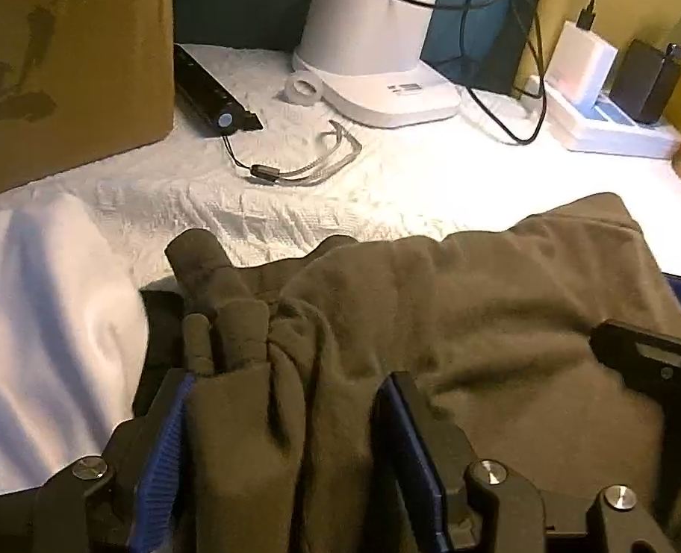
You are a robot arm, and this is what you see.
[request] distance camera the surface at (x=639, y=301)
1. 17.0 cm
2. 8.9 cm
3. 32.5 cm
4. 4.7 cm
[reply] 1.
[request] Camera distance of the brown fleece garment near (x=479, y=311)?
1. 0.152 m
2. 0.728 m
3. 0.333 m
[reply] 1.
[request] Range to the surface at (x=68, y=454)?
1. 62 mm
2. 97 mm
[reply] 2.
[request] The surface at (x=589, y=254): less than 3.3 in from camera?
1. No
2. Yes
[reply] 1.
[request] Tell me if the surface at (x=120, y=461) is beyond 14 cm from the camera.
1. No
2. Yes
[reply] 1.
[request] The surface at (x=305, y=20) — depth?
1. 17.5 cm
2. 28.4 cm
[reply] 2.
